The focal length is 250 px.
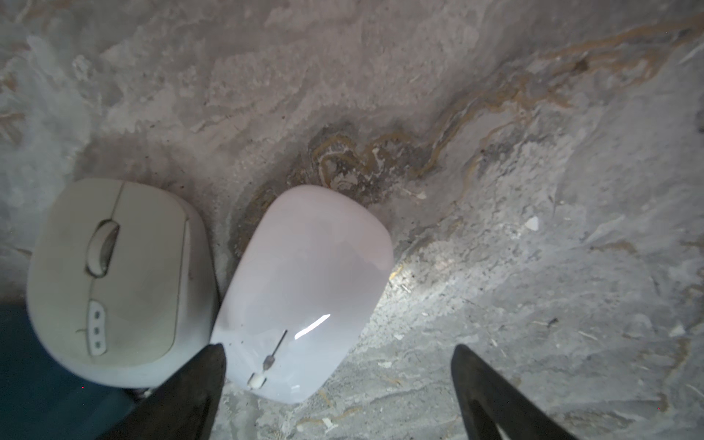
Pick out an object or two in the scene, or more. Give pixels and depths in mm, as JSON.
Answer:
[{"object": "cream mouse", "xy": [121, 274], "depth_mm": 90}, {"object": "glossy white mouse", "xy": [308, 290], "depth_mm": 92}]

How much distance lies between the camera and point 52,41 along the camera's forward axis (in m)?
0.096

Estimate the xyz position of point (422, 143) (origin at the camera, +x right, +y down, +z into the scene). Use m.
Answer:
(0.032, -0.026, 0.094)

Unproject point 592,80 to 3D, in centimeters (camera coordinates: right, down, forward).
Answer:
(8.5, -4.3, 8.3)

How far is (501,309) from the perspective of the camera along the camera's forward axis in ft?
0.374

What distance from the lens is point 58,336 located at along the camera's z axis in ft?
0.307

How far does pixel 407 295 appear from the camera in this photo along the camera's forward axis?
0.382 ft

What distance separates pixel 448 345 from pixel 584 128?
102 millimetres

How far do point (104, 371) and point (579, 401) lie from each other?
0.723 feet

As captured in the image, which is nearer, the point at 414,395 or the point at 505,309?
the point at 505,309

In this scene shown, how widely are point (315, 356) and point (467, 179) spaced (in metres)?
0.091

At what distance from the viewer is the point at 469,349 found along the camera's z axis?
0.301 ft

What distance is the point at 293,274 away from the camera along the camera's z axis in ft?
0.300

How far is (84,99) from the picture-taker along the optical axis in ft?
0.334

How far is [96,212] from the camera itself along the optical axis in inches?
3.57

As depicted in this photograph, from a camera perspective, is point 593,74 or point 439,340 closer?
point 593,74

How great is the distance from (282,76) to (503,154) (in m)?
0.087

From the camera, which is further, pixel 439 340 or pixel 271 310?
pixel 439 340
